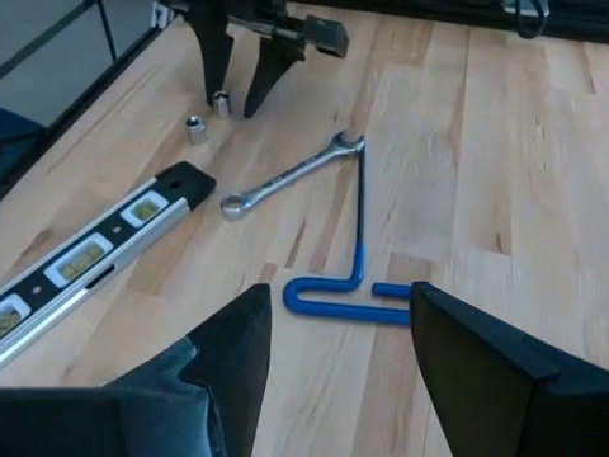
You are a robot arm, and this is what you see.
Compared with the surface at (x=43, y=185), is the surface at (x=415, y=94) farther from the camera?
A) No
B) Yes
B

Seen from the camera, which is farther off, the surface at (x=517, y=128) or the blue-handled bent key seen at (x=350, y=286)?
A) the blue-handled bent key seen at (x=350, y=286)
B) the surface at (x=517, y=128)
B

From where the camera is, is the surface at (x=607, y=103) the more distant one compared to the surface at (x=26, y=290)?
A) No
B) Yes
B

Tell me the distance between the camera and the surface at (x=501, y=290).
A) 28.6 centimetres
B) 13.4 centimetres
A

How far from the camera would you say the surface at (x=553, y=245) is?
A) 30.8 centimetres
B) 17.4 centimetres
A

